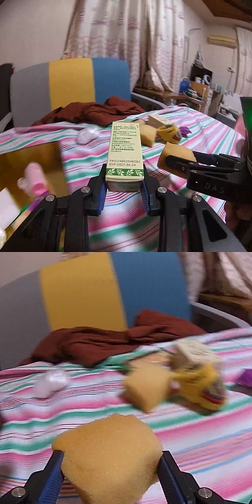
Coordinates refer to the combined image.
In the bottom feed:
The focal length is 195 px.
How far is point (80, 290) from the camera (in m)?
0.846
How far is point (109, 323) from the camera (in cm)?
92.1
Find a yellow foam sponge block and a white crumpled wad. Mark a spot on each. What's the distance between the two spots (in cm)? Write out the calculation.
Yellow foam sponge block: at (108, 462), depth ≈ 10.3 cm
White crumpled wad: at (52, 380), depth ≈ 33.3 cm
Gap in the image plane ≈ 12.5 cm
Depth gap = 33.3 - 10.3 = 23.0 cm
Distance = sqrt(gap in the image plane^2 + depth gap^2) = sqrt(12.5^2 + 23.0^2) = 26.2 cm
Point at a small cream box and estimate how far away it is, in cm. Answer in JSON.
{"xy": [194, 352], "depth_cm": 28.5}
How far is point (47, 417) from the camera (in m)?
0.288
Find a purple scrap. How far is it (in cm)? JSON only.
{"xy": [251, 378], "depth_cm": 24.3}
